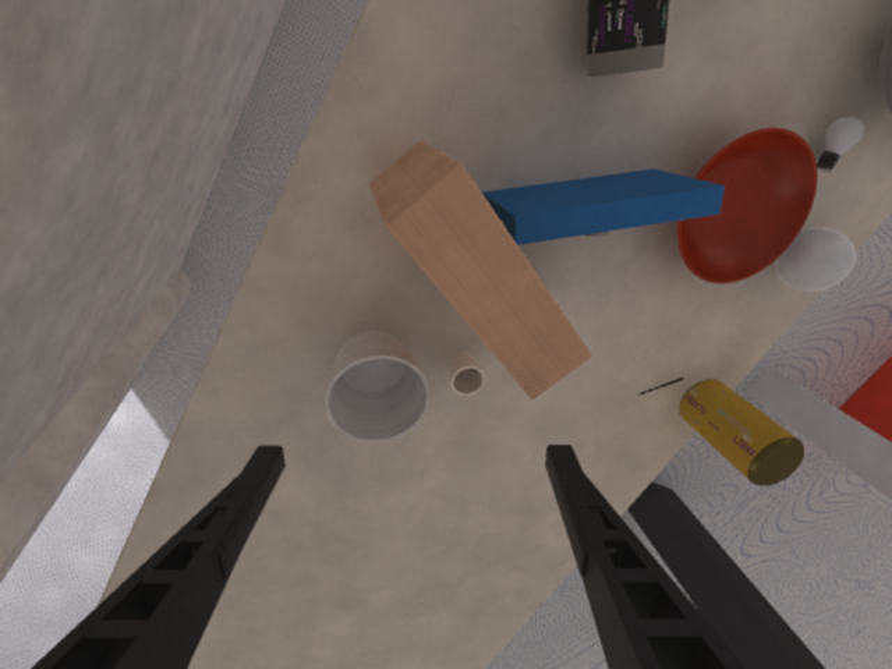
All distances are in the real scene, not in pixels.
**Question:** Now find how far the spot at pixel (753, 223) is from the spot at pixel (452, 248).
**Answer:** roughly 37.9 cm

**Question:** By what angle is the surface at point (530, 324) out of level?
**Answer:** roughly 0 deg

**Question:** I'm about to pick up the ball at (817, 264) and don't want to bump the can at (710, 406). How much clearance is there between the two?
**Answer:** roughly 13.5 cm

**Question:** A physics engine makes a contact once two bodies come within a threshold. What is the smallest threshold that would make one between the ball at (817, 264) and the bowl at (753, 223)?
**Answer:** roughly 1.0 cm

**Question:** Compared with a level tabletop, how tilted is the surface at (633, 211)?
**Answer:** roughly 0 deg

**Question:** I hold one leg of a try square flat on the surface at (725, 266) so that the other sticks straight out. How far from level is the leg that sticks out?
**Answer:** roughly 39 deg

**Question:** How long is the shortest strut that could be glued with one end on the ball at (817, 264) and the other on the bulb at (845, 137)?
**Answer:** roughly 5.4 cm

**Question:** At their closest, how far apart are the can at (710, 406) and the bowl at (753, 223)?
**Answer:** roughly 14.8 cm

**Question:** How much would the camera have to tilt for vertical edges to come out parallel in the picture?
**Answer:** roughly 60 deg

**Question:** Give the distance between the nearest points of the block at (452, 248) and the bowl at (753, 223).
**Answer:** roughly 14.4 cm

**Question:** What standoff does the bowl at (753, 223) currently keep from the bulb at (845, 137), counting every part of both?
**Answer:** roughly 2.7 cm

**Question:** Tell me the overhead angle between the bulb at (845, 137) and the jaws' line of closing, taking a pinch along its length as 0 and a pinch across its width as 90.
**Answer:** roughly 74 deg

